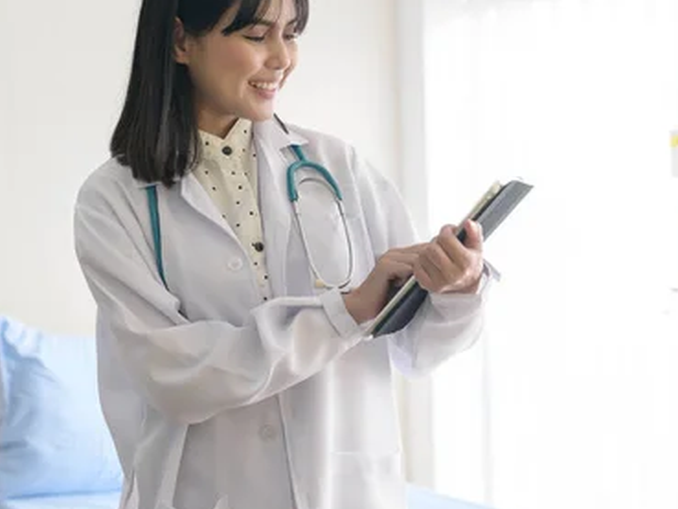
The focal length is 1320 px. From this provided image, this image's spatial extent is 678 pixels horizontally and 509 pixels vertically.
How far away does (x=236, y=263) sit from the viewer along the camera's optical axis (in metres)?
1.53

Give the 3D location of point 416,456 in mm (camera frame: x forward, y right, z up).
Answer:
(3902, 227, -595)

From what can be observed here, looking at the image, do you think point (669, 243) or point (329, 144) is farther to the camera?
point (669, 243)

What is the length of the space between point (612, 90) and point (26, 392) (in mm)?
1628

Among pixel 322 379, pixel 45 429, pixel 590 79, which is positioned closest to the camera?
pixel 322 379

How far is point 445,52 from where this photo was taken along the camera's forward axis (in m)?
3.84

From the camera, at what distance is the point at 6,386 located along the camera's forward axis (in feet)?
9.63

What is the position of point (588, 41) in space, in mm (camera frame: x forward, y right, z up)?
(3425, 647, 552)

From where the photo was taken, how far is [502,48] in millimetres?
3666

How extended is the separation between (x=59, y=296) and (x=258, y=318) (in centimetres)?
192

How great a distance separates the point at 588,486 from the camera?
349cm

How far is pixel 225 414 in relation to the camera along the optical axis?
4.94 feet

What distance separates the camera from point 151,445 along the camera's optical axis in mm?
1521

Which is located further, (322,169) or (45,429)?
(45,429)

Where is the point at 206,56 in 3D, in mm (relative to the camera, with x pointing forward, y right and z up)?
(1560, -157, 235)

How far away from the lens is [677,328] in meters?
3.25

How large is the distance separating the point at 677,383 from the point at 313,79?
1.29 metres

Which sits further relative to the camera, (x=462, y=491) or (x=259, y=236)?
(x=462, y=491)

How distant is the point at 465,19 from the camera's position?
3803 millimetres

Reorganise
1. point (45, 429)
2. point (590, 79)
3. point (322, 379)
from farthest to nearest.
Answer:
1. point (590, 79)
2. point (45, 429)
3. point (322, 379)

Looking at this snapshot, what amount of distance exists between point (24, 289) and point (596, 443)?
59.4 inches

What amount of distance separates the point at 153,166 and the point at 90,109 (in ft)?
5.90

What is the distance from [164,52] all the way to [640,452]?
2.14 metres
